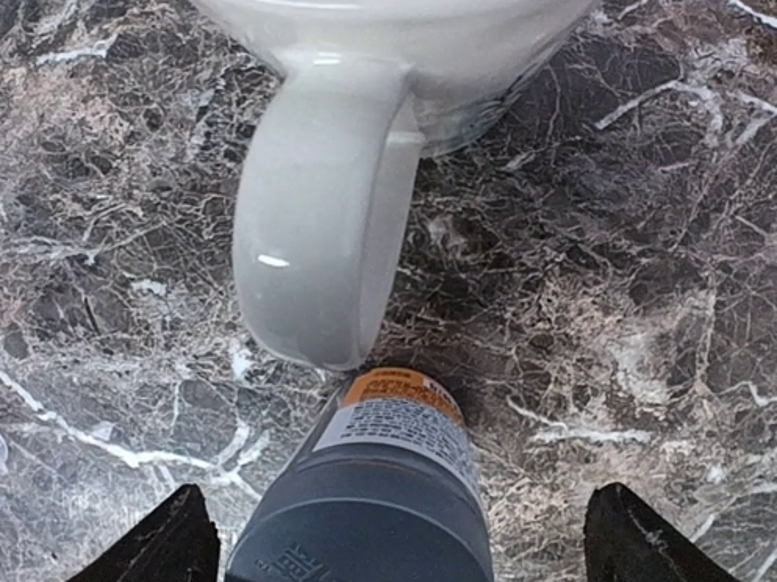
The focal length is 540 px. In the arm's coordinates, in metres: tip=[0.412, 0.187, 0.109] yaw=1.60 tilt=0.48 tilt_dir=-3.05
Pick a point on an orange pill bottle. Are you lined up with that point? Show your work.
Orange pill bottle: pixel (363, 528)
Going straight down, the gripper lands at: (401, 519)
Gap right in the image ≈ -0.006 m
Gap up in the image ≈ 0.004 m
Image right, in the arm's axes = (cos(yaw), sin(yaw)) = (cos(1.60), sin(1.60)) = (-0.029, 1.000)
Image up, in the arm's axes = (-sin(yaw), cos(yaw)) = (-1.000, -0.029)
Move = gap right * image right + gap up * image up = -0.006 * (-0.029, 1.000) + 0.004 * (-1.000, -0.029) = (-0.004, -0.006) m
Goal = tip + move = (0.412, 0.187) + (-0.004, -0.006) = (0.408, 0.181) m
Length of the move = sqrt((-0.004)^2 + (-0.006)^2) = 0.007 m
Lined up (within 0.02 m)? 0.007 < 0.02, so yes
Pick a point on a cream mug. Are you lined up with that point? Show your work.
Cream mug: pixel (383, 11)
Going straight down, the gripper lands at: (401, 519)
Gap right in the image ≈ 0.000 m
Gap up in the image ≈ 0.075 m
Image right, in the arm's axes = (cos(yaw), sin(yaw)) = (cos(1.60), sin(1.60)) = (-0.029, 1.000)
Image up, in the arm's axes = (-sin(yaw), cos(yaw)) = (-1.000, -0.029)
Move = gap right * image right + gap up * image up = 0.000 * (-0.029, 1.000) + 0.075 * (-1.000, -0.029) = (-0.075, -0.002) m
Goal = tip + move = (0.412, 0.187) + (-0.075, -0.002) = (0.337, 0.185) m
Length of the move = sqrt((-0.075)^2 + (-0.002)^2) = 0.075 m
Lined up (within 0.02 m)? 0.075 >= 0.02, so no
